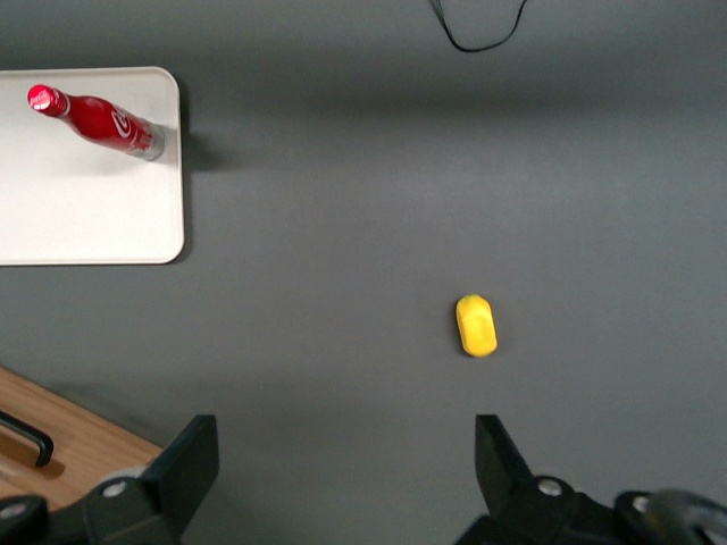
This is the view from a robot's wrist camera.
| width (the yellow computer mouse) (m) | 0.043 |
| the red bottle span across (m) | 0.050 |
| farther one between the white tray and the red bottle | white tray |
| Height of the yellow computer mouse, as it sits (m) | 0.049 |
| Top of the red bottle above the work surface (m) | 0.177 |
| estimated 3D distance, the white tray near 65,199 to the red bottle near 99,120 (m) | 0.200 |
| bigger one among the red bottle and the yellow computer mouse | red bottle |
